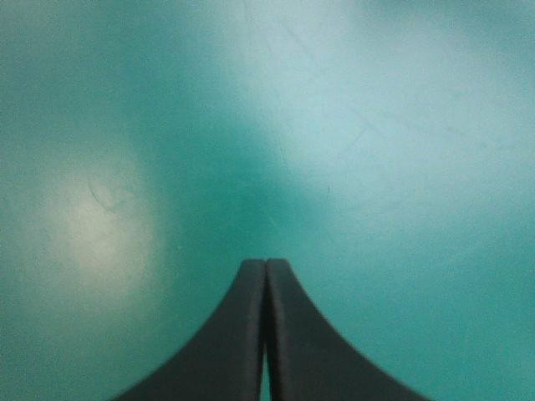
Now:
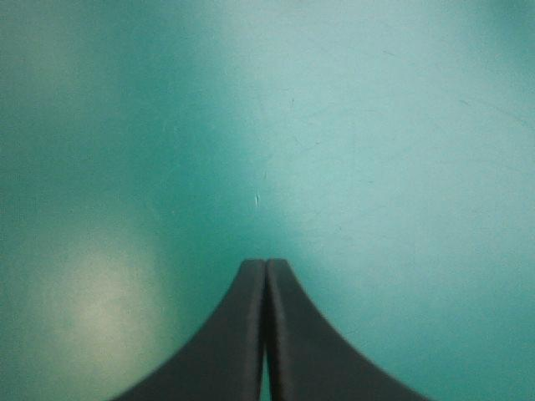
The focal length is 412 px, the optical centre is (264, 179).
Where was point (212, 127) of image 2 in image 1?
[227, 228]
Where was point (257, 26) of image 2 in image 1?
[284, 94]
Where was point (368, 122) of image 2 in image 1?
[421, 223]
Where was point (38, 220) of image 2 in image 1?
[18, 341]
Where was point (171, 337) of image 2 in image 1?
out of view
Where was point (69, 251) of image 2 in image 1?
[60, 375]
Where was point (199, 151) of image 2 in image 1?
[211, 258]
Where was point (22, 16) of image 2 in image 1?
out of view
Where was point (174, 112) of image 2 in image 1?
[177, 209]
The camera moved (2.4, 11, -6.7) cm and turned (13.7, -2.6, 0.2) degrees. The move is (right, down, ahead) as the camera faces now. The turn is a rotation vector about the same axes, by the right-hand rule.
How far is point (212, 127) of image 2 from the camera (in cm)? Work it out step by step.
Match in image 1: (227, 228)
Lens distortion: small
Without the rotation = (227, 228) rotated by (-13.7, 2.6, -0.2) degrees = (245, 333)
Parallax in y = 333 − 127 = 206 px
Pixels from centre = 333 − 179 = 154 px
Depth = (focal length × move down − pixels from centre × move ahead) ÷ parallax = (412 × 11 − 154 × (-6.7)) ÷ 206 = (4532 − (-1031.8)) ÷ 206 = 5563.8 ÷ 206 = 27.0 cm
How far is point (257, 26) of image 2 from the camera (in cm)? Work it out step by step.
Match in image 1: (284, 94)
Lens distortion: small
Without the rotation = (284, 94) rotated by (-13.7, 2.6, -0.2) degrees = (302, 194)
Parallax in y = 194 − 26 = 168 px
Pixels from centre = 194 − 179 = 15 px
Depth = (focal length × move down − pixels from centre × move ahead) ÷ parallax = (412 × 11 − 15 × (-6.7)) ÷ 168 = (4532 − (-100.5)) ÷ 168 = 4632.5 ÷ 168 = 27.6 cm
